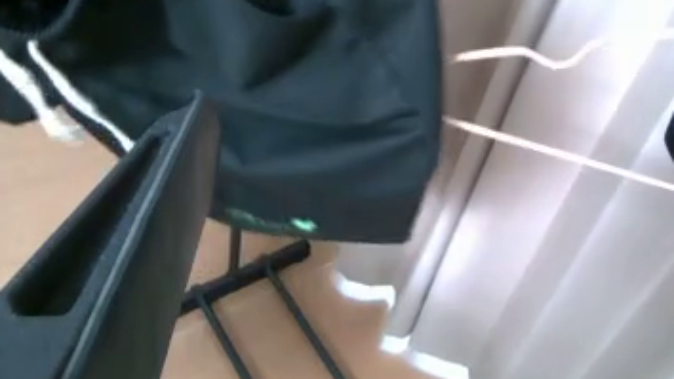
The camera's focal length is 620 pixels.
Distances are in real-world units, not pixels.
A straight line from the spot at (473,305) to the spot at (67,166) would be 3.5ft long.
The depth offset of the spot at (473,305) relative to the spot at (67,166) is -1.3ft.
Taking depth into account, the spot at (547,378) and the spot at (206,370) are 2.3ft apart.
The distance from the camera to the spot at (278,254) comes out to 5.0ft.
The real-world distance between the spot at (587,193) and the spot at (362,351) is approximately 2.4ft.
